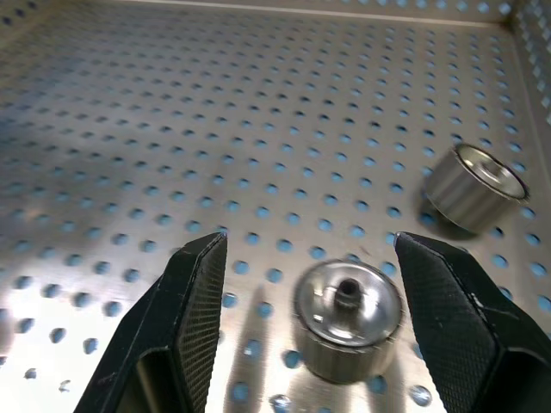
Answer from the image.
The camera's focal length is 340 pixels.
estimated width of the roller = 4 centimetres
